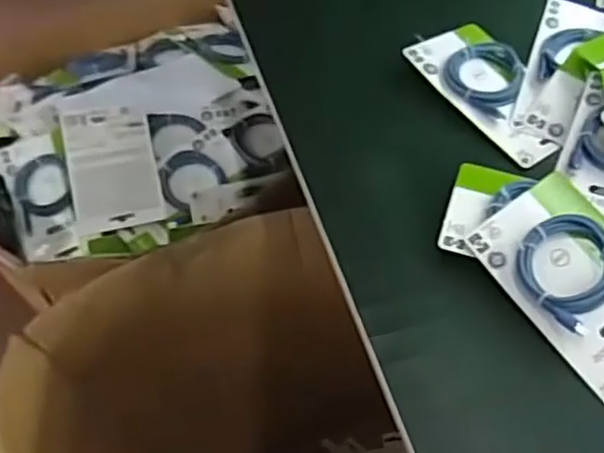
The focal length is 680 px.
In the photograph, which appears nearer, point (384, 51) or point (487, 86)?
point (487, 86)

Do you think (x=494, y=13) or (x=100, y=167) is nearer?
(x=494, y=13)

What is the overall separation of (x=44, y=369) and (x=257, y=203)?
0.967 ft

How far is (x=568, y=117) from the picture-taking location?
0.619 m

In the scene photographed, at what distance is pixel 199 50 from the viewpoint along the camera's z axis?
42.62 inches

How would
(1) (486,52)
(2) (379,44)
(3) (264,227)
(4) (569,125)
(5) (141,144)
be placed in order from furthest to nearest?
(5) (141,144) > (3) (264,227) > (2) (379,44) > (1) (486,52) > (4) (569,125)

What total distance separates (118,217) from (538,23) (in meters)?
0.543

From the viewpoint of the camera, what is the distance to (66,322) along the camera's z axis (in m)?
0.803

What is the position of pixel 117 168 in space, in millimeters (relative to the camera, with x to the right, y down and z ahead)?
(-223, -68, 934)

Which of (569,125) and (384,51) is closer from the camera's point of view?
(569,125)

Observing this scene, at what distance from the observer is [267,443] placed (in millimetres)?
1223

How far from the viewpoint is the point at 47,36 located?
1155 millimetres

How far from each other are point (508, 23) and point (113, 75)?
0.573m

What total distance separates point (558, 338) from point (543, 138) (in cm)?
22.8

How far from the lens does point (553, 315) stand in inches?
19.03

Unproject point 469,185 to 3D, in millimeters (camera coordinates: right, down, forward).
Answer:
(146, -36, 583)

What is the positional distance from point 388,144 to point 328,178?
0.314 feet

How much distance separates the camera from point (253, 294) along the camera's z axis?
3.138 ft

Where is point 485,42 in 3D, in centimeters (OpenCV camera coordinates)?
(19.0, -18.9, 70.1)

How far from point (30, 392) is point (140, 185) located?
28.3cm

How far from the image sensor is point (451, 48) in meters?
0.695

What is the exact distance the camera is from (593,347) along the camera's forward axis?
1.543 ft

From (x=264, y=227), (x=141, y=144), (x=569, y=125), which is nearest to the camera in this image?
(x=569, y=125)
